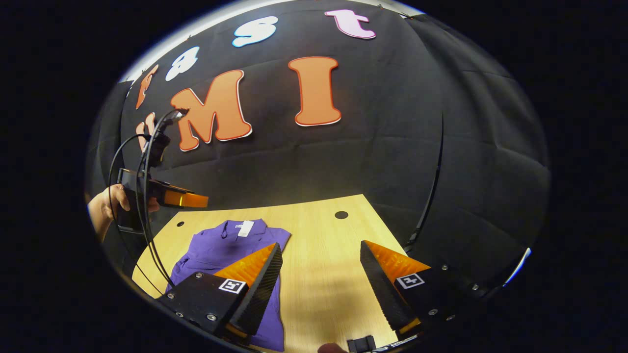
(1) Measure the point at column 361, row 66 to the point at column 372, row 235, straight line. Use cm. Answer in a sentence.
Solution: The point at column 372, row 235 lies at a distance from the point at column 361, row 66 of about 65.6 centimetres.
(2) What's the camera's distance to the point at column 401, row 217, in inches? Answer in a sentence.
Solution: In this image, the depth of the point at column 401, row 217 is roughly 29.1 inches.
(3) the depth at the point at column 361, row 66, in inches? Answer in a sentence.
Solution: Measured from the camera, the point at column 361, row 66 is 15.2 inches away.
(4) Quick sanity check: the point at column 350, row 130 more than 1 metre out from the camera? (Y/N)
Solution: N
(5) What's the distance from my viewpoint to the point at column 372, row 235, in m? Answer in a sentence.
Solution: The camera is separated from the point at column 372, row 235 by 0.469 metres.
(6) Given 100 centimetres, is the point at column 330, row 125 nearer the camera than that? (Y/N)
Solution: Y
